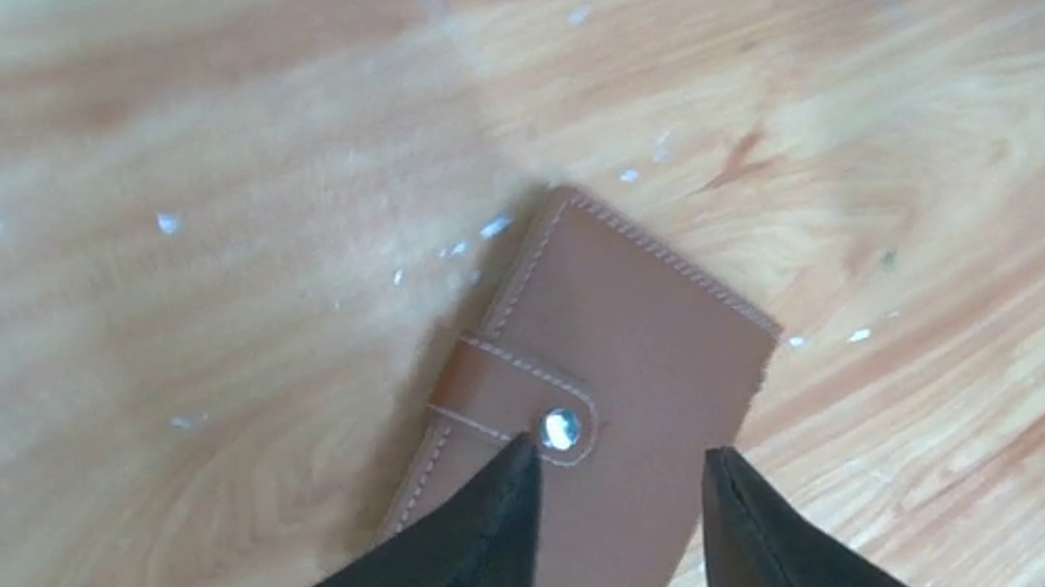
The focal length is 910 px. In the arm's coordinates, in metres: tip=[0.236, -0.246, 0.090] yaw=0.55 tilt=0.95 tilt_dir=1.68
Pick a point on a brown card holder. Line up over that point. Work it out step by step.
Brown card holder: pixel (612, 359)
Going straight down, the gripper lands at: (482, 416)
Error right in the picture ~ 0.036 m
Error up in the picture ~ 0.012 m
Picture right, in the arm's axes = (cos(yaw), sin(yaw)) = (cos(0.55), sin(0.55)) = (0.853, 0.523)
Picture up, in the arm's axes = (-sin(yaw), cos(yaw)) = (-0.523, 0.853)
Move = error right * picture right + error up * picture up = 0.036 * (0.853, 0.523) + 0.012 * (-0.523, 0.853) = (0.024, 0.029) m
Goal = tip + move = (0.236, -0.246) + (0.024, 0.029) = (0.260, -0.217) m
Length of the move = sqrt(0.024**2 + 0.029**2) = 0.038 m
Lined up already (within 0.02 m)? 0.038 >= 0.02, so no
